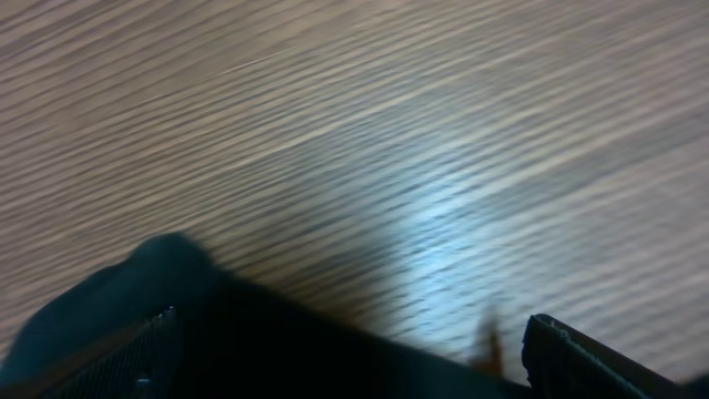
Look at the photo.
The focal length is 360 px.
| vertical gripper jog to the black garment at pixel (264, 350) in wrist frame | down by 2.3 cm |
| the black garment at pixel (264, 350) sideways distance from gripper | left by 2.9 cm |
